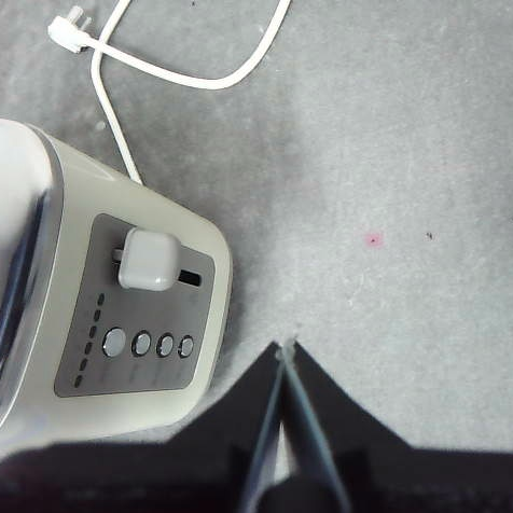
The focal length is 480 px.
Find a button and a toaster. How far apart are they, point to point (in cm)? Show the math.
Button: pixel (115, 338), depth ≈ 23.8 cm
Toaster: pixel (84, 285), depth ≈ 21.8 cm
Difference across the image ≈ 2.8 cm
Depth difference = 23.8 - 21.8 = 2.0 cm
Distance = √(difference across the image² + depth difference²) = √(2.8² + 2.0²) = 3.4 cm
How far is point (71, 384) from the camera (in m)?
0.216
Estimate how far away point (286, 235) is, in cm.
35.7
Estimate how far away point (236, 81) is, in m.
0.398
